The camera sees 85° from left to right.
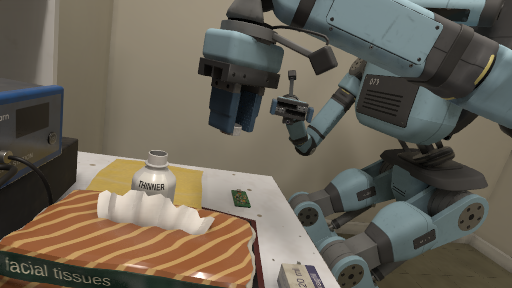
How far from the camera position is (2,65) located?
0.495 metres

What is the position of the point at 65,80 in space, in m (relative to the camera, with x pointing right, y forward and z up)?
(-0.680, 0.992, 0.227)

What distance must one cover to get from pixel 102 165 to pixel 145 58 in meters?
1.090

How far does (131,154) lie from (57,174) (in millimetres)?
1293

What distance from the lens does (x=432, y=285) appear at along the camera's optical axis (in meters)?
1.671

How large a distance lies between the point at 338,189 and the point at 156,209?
1.042 m

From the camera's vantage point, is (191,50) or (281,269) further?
(191,50)

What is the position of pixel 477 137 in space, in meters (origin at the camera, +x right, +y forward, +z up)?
(1.629, 2.045, 0.048)

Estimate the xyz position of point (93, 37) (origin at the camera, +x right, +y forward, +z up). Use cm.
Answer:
(-69.3, 118.6, 45.4)

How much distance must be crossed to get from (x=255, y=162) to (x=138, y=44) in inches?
36.74

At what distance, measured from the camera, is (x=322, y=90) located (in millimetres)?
1709

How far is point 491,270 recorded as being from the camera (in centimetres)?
199.1

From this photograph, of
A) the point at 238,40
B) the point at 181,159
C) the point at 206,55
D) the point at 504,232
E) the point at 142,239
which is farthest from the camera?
the point at 504,232

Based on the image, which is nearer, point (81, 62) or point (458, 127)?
point (458, 127)

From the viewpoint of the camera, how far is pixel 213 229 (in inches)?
10.66

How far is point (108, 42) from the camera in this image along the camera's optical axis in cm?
138.7

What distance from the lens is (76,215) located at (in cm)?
24.5

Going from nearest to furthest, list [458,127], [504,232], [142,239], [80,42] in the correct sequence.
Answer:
[142,239] < [458,127] < [80,42] < [504,232]

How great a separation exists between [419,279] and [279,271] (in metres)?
1.809

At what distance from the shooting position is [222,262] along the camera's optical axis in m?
0.226

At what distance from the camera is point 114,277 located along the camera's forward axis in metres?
0.203

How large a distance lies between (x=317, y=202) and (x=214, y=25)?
1.051 meters

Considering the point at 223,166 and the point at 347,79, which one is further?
the point at 223,166
